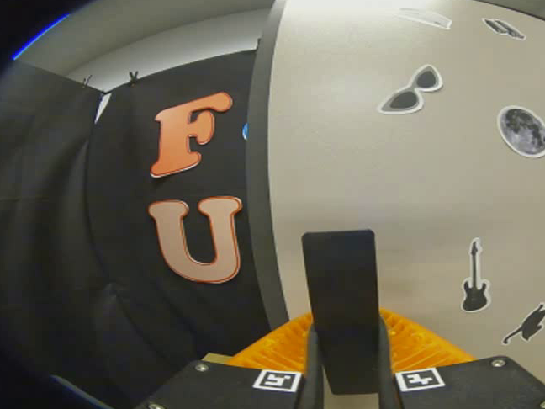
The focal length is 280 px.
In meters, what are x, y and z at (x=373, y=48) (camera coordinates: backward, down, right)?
(-0.149, -0.126, 0.062)

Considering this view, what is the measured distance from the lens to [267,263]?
0.541 feet

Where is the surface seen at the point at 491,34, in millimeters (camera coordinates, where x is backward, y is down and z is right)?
(-117, -163, 159)

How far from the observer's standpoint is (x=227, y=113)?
78.8cm

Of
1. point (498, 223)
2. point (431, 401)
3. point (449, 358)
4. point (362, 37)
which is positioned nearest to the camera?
point (431, 401)

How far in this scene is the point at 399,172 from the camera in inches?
5.48

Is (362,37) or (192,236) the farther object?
(192,236)

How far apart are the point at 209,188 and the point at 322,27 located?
2.151 feet

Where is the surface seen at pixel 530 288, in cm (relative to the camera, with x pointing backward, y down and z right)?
(-10.8, 6.6, 16.6)

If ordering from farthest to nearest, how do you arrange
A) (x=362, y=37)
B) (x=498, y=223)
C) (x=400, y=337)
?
(x=362, y=37), (x=498, y=223), (x=400, y=337)

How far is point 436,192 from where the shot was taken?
13.2cm

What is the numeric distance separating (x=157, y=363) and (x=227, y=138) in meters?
0.981

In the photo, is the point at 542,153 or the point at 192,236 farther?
the point at 192,236

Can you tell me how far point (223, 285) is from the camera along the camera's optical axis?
0.780 m

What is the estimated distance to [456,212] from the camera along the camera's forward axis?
12.7 centimetres

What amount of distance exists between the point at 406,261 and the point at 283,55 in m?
0.183

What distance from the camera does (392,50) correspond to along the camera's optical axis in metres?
0.144

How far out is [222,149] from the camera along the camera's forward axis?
0.776 metres

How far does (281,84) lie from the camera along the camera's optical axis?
0.169m

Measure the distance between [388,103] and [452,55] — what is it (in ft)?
0.233

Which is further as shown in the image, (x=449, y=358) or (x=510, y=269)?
(x=510, y=269)

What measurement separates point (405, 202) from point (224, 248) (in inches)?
26.75

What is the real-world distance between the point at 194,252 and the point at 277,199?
0.700m
